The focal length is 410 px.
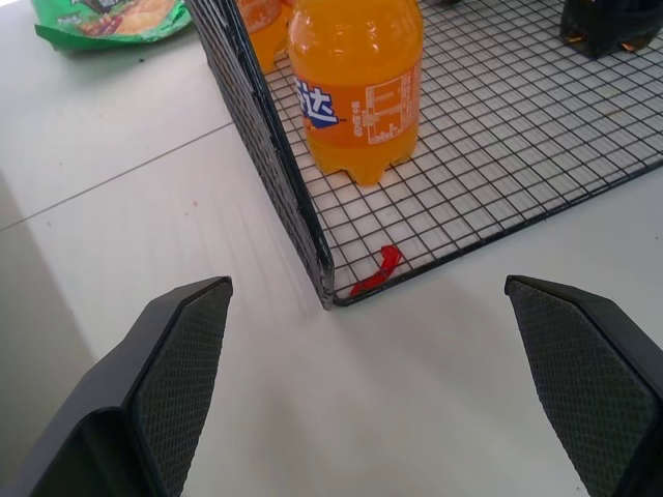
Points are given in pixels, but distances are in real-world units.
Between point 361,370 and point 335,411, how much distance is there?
2.0 cm

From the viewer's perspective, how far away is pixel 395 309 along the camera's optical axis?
18.7 centimetres

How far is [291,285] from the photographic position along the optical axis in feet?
0.66

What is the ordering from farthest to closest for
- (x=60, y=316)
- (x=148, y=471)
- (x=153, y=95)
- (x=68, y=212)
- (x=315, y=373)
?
(x=153, y=95)
(x=68, y=212)
(x=60, y=316)
(x=315, y=373)
(x=148, y=471)

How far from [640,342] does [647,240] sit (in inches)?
6.06

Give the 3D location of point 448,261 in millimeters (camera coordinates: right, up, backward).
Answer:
(56, -6, -197)

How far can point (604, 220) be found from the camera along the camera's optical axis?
0.647 ft

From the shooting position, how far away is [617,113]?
0.781 ft

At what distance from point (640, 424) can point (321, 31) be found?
165 mm

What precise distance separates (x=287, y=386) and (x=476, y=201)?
13.4 cm

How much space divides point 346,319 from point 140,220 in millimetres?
140

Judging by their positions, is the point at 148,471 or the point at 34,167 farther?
the point at 34,167

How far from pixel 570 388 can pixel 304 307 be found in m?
0.13

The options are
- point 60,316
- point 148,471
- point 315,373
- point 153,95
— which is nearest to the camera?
point 148,471

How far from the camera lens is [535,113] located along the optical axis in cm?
24.9

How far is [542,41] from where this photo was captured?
29.0 centimetres

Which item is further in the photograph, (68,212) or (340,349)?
(68,212)

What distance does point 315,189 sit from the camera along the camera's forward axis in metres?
0.24

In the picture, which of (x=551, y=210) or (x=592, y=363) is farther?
(x=551, y=210)

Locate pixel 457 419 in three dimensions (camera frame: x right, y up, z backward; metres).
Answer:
(0.047, -0.064, -0.154)

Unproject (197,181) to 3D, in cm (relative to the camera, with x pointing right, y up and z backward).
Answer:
(-8.3, 4.2, -25.2)

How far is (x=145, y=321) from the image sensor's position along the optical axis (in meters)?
0.07

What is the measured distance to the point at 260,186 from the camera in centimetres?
24.3
